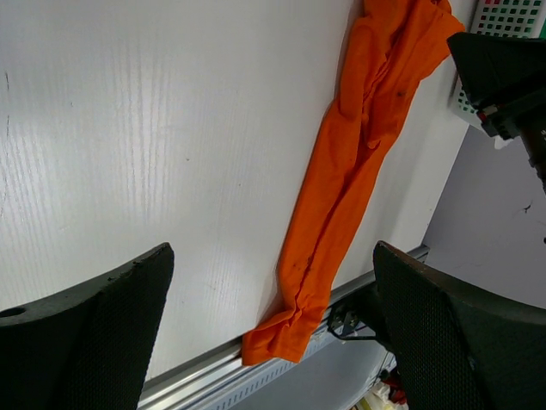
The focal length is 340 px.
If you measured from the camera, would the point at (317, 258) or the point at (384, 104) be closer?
point at (384, 104)
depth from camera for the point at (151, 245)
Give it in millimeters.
307
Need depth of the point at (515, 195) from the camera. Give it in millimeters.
727
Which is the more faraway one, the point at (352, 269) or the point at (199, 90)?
point at (352, 269)
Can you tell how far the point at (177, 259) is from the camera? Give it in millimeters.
335
